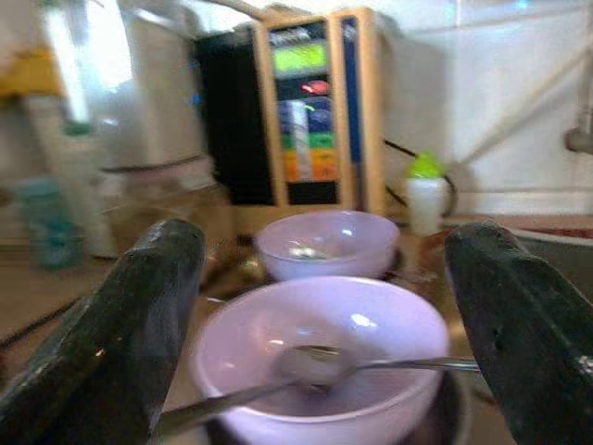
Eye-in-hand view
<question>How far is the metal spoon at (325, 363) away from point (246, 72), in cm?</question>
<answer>36.0 cm.</answer>
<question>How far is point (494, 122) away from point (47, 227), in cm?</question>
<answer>65.5 cm.</answer>
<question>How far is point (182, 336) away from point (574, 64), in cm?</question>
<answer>60.2 cm.</answer>
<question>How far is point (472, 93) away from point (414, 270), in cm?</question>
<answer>29.2 cm.</answer>
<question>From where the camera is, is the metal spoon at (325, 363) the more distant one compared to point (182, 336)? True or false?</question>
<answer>True.</answer>
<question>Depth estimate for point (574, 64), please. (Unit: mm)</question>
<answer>483 mm.</answer>
